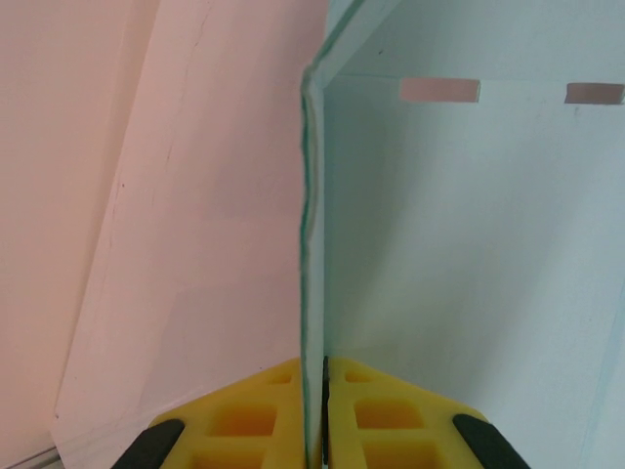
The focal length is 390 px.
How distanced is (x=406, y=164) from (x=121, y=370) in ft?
1.157

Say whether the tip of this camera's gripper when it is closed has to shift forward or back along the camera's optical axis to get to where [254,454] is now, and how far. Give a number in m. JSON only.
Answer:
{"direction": "back", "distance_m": 0.034}

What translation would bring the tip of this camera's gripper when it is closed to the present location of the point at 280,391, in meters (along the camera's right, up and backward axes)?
(-0.008, 0.004, 0.018)

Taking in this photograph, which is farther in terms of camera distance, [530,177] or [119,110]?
[119,110]

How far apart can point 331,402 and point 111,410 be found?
1.400 feet

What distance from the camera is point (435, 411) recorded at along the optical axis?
0.067 meters

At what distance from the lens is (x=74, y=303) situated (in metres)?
0.423

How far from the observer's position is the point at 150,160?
1.040 feet

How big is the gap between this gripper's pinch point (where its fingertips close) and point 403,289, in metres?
0.095

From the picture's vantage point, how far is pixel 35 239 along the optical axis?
0.350 metres

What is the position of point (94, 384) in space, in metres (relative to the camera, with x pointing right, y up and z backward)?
(-0.242, -0.167, -0.421)

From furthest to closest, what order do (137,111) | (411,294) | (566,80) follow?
1. (137,111)
2. (411,294)
3. (566,80)

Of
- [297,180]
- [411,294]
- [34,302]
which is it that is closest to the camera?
[411,294]

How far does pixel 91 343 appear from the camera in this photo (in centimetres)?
41.8

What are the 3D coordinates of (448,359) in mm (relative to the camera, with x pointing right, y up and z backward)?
(60, -55, -170)

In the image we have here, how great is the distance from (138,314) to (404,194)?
0.281 metres

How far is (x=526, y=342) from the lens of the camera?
0.157 metres

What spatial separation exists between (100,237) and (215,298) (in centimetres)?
18.5

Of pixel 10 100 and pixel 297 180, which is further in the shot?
pixel 10 100

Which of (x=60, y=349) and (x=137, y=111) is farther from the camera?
(x=60, y=349)

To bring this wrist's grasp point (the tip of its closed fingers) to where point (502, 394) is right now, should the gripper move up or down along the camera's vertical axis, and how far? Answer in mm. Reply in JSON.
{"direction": "down", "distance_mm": 33}

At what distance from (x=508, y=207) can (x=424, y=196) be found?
0.114ft

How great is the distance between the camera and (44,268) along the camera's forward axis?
37.3 cm

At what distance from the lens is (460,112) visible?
16.4cm

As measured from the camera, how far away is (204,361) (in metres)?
0.293

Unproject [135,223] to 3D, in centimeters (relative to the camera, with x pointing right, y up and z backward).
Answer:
(-15.8, 1.0, -34.0)

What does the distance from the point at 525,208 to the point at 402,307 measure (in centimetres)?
6.8
